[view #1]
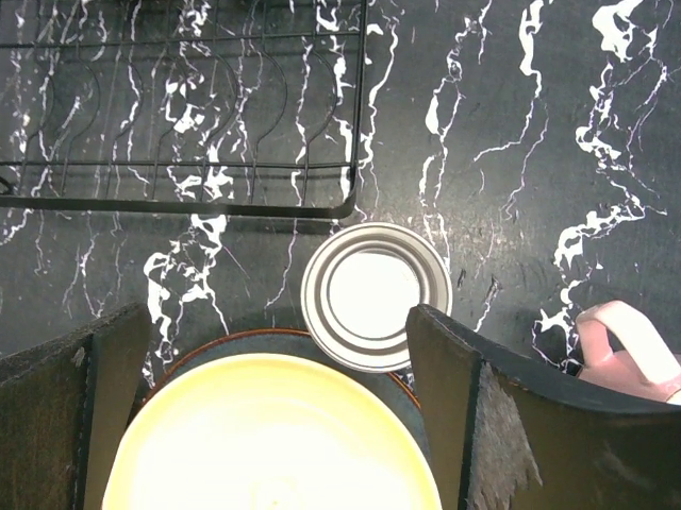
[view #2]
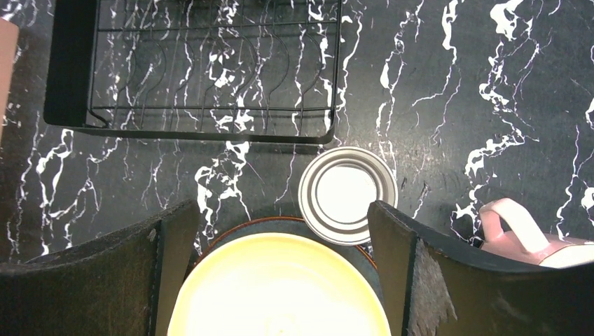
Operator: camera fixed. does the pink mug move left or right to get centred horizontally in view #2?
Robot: left
